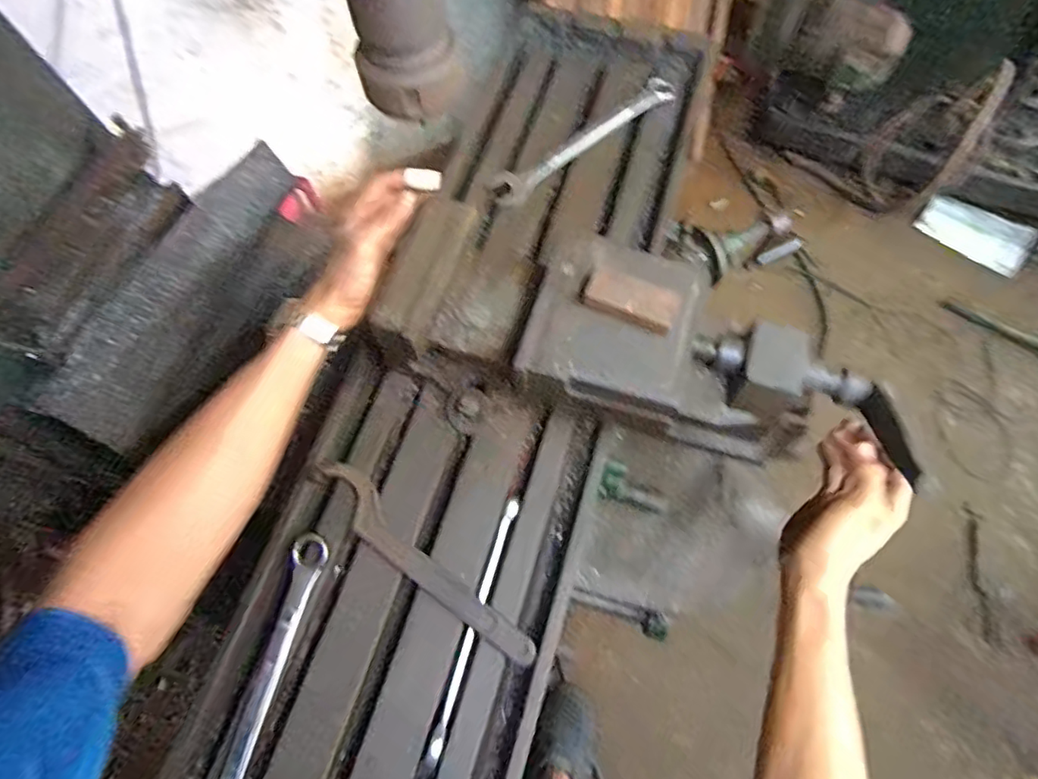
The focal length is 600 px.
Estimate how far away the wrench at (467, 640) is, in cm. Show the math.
Edge pixels: (517, 496), (423, 778)
Actual size across the view ≈ 25.0 cm
Size in the image = sqrt((517 - 423)^2 + (778 - 496)^2) = 297 px
Depth = focal length * actual size / size in the image = 600 * 25.0 / 297 = 50.5 cm
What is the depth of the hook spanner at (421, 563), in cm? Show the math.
Edge pixels: (320, 465), (525, 669)
Actual size across the view ≈ 25.2 cm
Size in the image = sqrt((525 - 320)^2 + (669 - 465)^2) = 289 px
Depth = focal length * actual size / size in the image = 600 * 25.2 / 289 = 52.3 cm
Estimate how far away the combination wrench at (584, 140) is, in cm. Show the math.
Edge pixels: (495, 199), (666, 81)
Actual size across the view ≈ 24.7 cm
Size in the image = sqrt((666 - 495)^2 + (199 - 81)^2) = 208 px
Depth = focal length * actual size / size in the image = 600 * 24.7 / 208 = 71.2 cm
